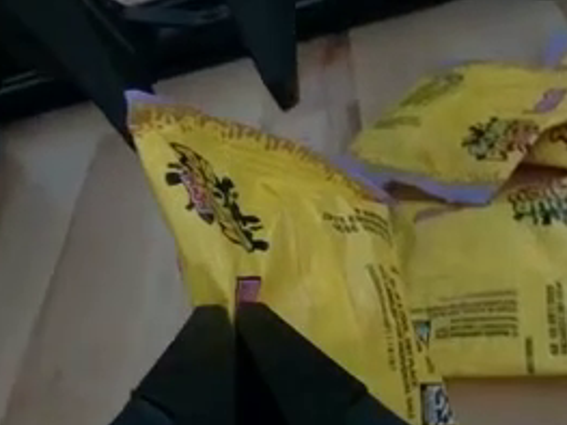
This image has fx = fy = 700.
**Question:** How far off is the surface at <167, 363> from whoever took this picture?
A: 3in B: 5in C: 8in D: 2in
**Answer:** A: 3in

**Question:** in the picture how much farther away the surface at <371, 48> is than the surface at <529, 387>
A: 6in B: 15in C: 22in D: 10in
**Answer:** A: 6in

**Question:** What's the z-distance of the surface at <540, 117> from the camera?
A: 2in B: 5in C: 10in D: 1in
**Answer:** C: 10in

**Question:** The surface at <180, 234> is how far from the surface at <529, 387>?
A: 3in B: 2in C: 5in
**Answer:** C: 5in

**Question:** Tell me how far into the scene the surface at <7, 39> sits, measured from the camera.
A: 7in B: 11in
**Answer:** A: 7in

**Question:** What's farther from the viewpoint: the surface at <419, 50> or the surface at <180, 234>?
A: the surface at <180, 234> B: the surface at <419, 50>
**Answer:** B: the surface at <419, 50>

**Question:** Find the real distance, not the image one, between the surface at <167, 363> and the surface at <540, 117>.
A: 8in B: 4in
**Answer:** A: 8in

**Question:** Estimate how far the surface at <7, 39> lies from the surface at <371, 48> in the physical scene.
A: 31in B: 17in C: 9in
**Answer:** C: 9in

